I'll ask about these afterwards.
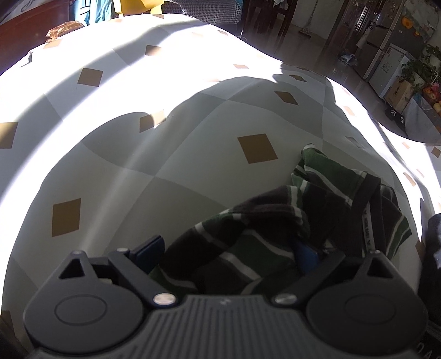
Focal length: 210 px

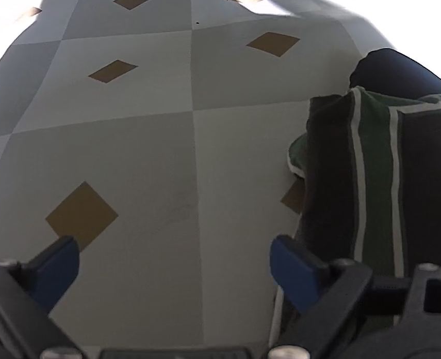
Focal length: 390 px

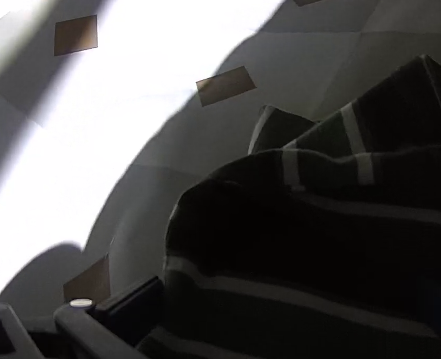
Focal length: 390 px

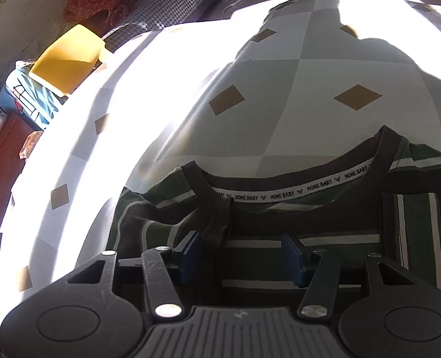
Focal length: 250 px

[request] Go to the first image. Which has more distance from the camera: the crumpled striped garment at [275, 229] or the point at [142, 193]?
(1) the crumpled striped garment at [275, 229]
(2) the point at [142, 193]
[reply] (2)
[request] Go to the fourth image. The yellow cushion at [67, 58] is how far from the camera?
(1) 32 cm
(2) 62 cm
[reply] (2)
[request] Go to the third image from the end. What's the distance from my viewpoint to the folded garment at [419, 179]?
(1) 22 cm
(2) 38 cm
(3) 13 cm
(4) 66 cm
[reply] (1)
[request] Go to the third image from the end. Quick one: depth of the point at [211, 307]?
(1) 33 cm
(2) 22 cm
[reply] (2)
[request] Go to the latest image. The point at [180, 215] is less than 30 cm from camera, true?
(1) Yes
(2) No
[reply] (1)
